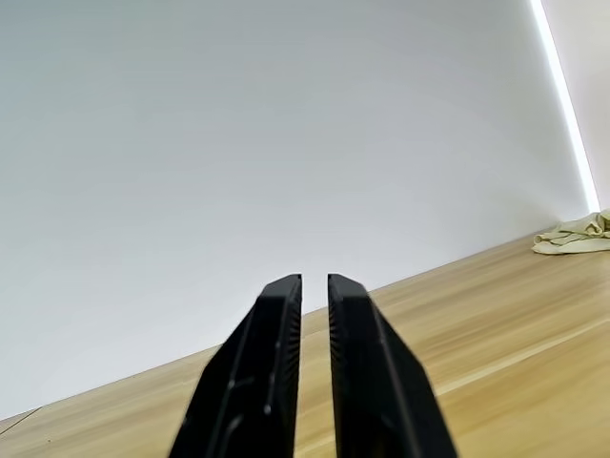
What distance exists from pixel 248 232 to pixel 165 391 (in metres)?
0.35

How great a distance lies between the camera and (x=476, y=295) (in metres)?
0.54

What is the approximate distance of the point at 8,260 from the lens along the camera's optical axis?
0.61 m

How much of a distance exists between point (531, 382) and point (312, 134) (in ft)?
2.00

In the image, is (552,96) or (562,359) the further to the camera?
(552,96)

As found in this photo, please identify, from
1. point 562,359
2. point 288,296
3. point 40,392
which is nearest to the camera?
point 288,296

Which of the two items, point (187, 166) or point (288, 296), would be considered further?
point (187, 166)

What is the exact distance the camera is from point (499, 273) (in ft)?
2.00

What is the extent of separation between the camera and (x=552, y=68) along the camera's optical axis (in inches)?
31.45

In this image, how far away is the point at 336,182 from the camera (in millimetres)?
702

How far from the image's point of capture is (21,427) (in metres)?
0.54

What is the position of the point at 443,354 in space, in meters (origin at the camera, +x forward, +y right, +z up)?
(0.377, 0.175, -0.135)

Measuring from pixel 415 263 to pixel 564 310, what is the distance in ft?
1.20

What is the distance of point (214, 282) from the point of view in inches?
26.11

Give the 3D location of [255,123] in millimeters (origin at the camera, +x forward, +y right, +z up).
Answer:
(666, -124, 293)

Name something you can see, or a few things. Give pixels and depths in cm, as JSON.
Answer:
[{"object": "beige cloth", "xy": [572, 234], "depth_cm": 65.3}]

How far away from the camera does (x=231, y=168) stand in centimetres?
66.1

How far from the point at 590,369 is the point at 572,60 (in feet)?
3.05
